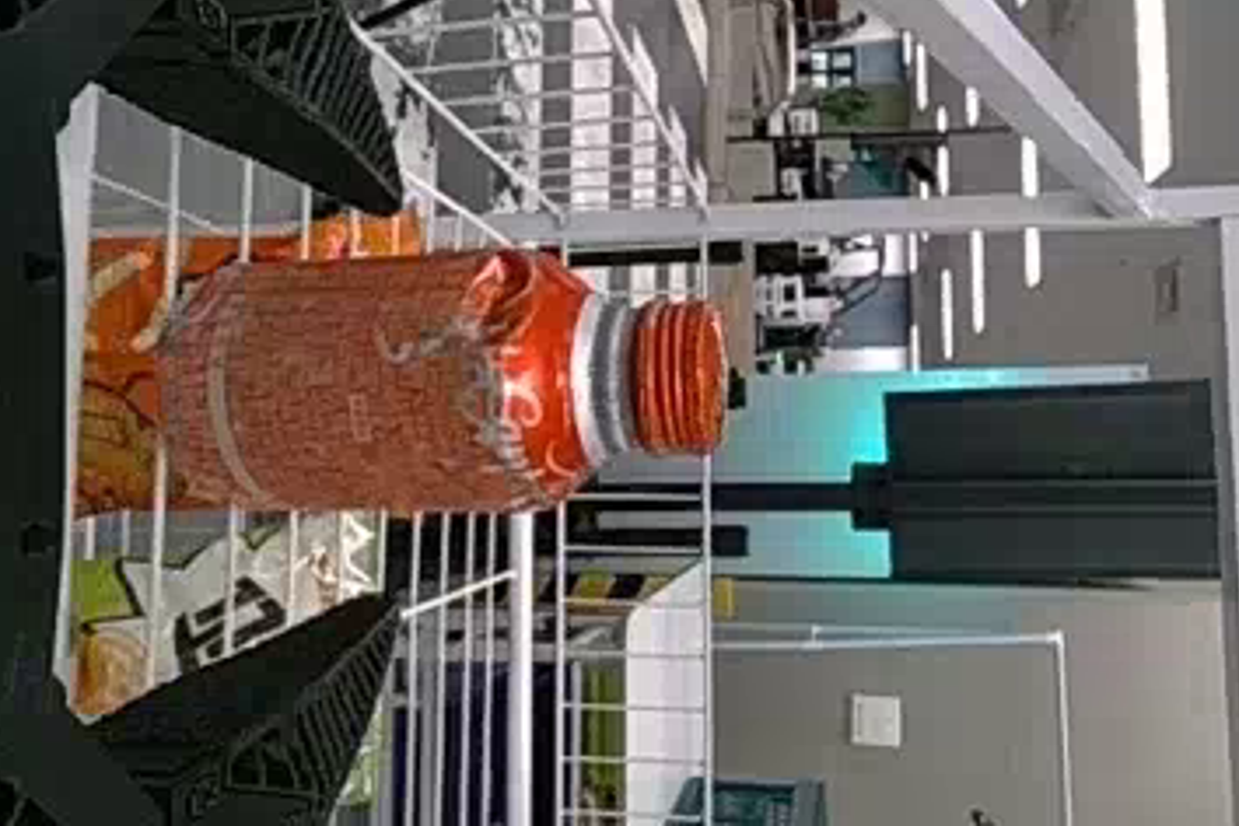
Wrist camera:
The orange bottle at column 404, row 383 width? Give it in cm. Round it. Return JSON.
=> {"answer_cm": 6}
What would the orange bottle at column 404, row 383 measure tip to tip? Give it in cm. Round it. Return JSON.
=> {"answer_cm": 13}
